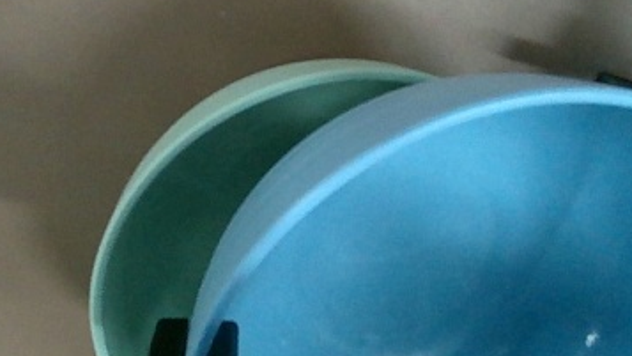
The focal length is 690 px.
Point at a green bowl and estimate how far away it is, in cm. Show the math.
Location: (200, 208)
Opposite edges: (90, 317), (339, 61)
Size in pixels = sqrt((339 - 90)^2 + (317 - 61)^2) = 357 px
True size: about 10.1 cm
Distance = focal length * true size / size in pixels = 690 * 10.1 / 357 = 19.5 cm
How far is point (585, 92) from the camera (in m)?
0.119
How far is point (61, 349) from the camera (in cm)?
25.9
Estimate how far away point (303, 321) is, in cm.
18.7
